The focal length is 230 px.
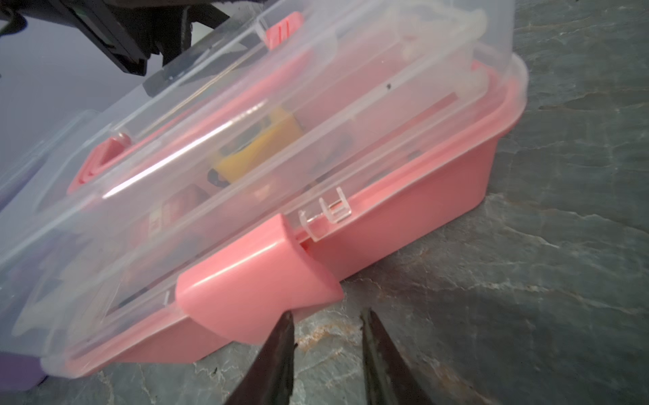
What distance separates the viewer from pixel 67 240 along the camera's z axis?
3.14 inches

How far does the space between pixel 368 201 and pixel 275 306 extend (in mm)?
56

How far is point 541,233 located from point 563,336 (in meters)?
0.047

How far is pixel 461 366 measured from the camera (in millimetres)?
109

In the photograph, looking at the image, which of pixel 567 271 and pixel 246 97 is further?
pixel 567 271

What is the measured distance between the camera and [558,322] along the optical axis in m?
0.103

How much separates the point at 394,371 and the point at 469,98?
0.285ft

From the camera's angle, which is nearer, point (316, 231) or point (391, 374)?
point (391, 374)

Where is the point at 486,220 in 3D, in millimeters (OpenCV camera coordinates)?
(98, 12, 138)

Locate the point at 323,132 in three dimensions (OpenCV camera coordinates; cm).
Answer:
(0.0, -1.9, 7.2)

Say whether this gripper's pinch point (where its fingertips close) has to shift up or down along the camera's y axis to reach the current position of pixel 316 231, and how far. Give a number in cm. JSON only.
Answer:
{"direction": "up", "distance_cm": 3.8}

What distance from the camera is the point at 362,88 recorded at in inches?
2.73

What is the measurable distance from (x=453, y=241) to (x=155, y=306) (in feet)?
0.534

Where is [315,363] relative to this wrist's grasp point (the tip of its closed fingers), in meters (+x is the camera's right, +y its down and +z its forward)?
(-0.006, 0.042, 0.041)

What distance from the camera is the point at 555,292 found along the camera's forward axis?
0.357 ft

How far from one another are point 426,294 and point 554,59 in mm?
199

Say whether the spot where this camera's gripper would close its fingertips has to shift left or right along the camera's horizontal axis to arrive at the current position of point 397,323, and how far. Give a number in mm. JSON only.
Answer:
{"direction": "right", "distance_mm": 41}

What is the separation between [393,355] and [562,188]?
13.8 cm

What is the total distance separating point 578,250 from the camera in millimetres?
113

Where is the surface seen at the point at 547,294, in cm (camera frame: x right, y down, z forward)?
(10.7, 4.3, 10.9)

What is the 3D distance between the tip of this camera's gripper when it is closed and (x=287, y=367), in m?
0.019

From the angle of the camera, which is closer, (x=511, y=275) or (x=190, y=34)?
(x=511, y=275)

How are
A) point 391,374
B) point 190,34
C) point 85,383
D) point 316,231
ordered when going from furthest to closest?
point 85,383 > point 190,34 > point 316,231 > point 391,374

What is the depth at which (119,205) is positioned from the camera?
2.99 inches

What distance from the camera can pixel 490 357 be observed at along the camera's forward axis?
0.107m

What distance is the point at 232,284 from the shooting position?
0.279 feet

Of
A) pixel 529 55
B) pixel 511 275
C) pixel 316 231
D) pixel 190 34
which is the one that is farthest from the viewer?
pixel 529 55
